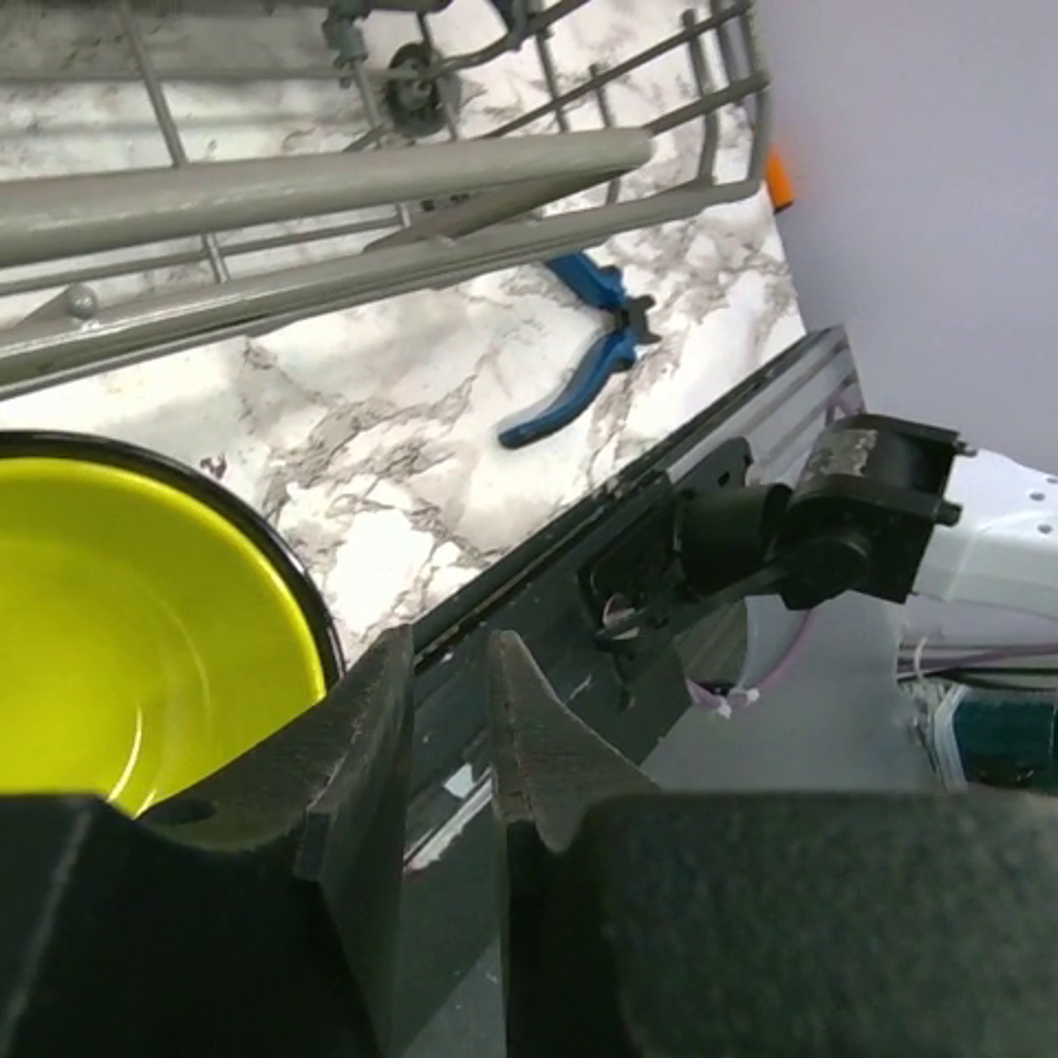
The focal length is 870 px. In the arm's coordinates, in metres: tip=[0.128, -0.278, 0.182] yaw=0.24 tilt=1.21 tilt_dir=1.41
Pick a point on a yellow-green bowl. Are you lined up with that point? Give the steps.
Yellow-green bowl: pixel (20, 611)
Where the gripper would land if it went straight down: (263, 656)
Error right in the picture ≈ -0.043 m
Error up in the picture ≈ 0.009 m
Picture right, in the arm's axes = (cos(yaw), sin(yaw)) = (cos(0.24), sin(0.24)) = (0.971, 0.238)
Picture up, in the arm's axes = (-sin(yaw), cos(yaw)) = (-0.238, 0.971)
Move = error right × picture right + error up × picture up = -0.043 × (0.971, 0.238) + 0.009 × (-0.238, 0.971) = (-0.044, -0.001) m
Target = tip + move = (0.128, -0.278) + (-0.044, -0.001) = (0.084, -0.279) m
Length of the move = √((-0.044)² + (-0.001)²) = 0.044 m
Lined up (within 0.02 m)? 0.044 ≥ 0.02, so no
